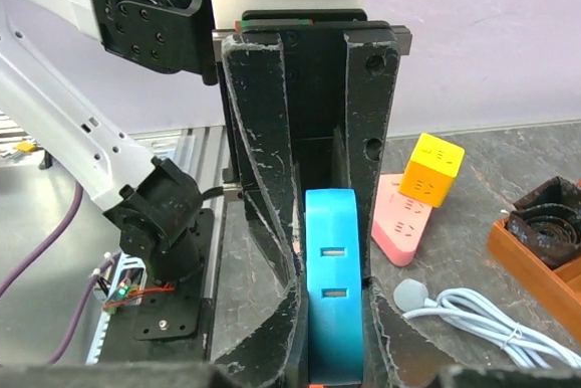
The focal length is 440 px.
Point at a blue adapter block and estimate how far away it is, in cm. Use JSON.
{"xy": [335, 315], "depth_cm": 12.6}
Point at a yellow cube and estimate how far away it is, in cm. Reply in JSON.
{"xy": [432, 167], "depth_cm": 51.7}
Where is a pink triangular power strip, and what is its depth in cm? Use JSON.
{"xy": [400, 214], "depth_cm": 54.3}
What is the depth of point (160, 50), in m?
0.253
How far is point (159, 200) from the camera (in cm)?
43.2
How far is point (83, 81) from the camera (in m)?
0.668
